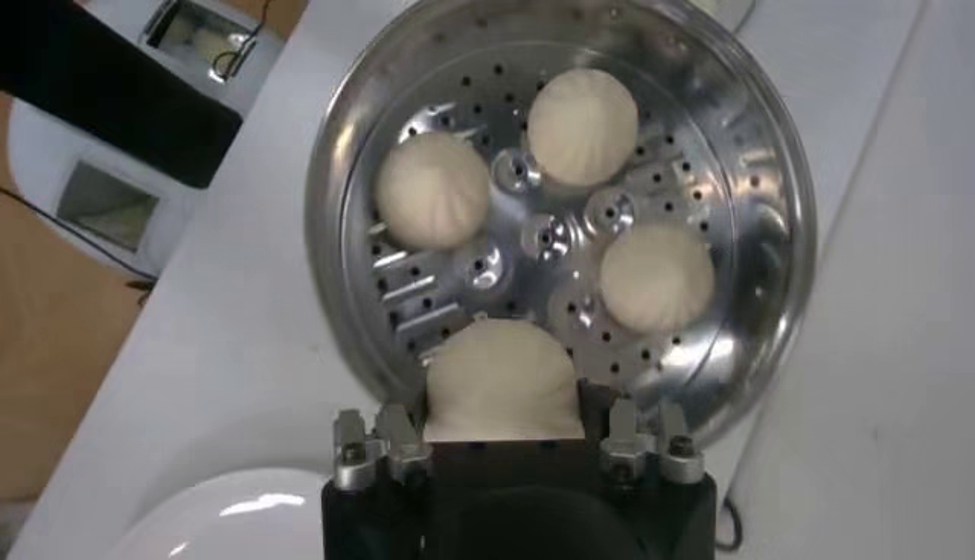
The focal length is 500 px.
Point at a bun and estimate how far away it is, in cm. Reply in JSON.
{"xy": [500, 381], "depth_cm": 23.0}
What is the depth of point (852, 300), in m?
0.537
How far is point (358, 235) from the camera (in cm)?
34.0
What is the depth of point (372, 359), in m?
0.274
